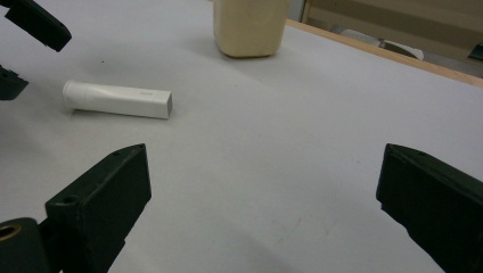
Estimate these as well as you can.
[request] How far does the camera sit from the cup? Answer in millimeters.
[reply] 285 mm
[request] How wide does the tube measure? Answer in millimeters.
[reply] 23 mm
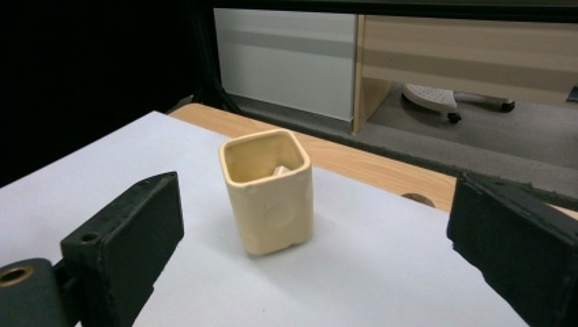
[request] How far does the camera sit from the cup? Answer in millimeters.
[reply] 267 mm
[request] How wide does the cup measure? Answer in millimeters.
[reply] 77 mm
